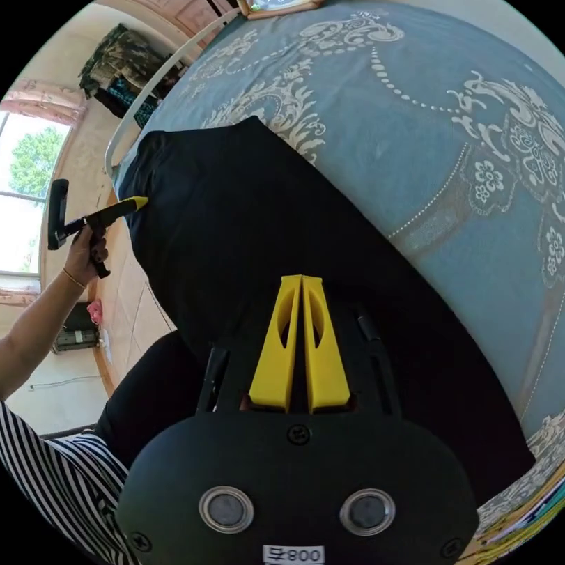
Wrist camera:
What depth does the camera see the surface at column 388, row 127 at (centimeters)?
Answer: ~12.9 centimeters
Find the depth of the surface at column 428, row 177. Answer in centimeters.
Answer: ~11.6 centimeters
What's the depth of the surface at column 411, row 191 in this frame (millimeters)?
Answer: ~123 millimeters
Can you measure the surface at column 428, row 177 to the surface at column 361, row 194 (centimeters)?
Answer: ~5.9 centimeters
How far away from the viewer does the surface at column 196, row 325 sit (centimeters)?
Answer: ~20.1 centimeters
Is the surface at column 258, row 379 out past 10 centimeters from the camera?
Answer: No
